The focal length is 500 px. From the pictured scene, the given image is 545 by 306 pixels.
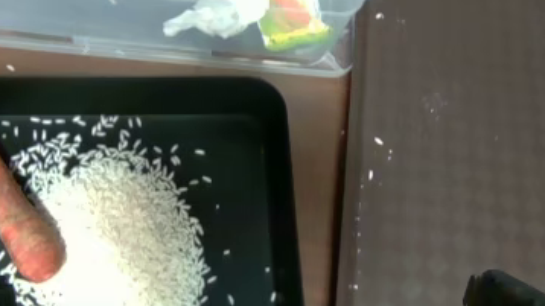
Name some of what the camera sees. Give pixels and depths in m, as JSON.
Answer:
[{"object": "black bin", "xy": [267, 154], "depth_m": 0.350}, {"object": "dark brown tray", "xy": [525, 108], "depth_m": 0.399}]

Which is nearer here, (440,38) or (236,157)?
(236,157)

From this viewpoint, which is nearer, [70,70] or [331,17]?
[331,17]

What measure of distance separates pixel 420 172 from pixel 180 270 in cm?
18.2

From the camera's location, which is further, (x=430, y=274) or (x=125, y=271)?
(x=430, y=274)

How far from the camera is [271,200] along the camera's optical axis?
339mm

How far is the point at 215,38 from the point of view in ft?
1.172

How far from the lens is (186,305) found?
0.307 m

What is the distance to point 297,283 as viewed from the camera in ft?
1.006

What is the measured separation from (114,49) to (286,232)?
186mm

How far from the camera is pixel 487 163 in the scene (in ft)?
1.233

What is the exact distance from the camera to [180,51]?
1.204ft

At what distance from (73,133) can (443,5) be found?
12.54 inches

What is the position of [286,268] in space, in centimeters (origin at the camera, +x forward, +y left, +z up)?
(32.0, -0.8, -7.3)

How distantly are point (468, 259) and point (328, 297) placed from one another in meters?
0.101

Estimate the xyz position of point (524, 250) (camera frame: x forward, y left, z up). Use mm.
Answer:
(355, -172, -67)

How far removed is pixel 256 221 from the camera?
1.094 ft

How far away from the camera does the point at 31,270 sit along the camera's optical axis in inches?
10.94
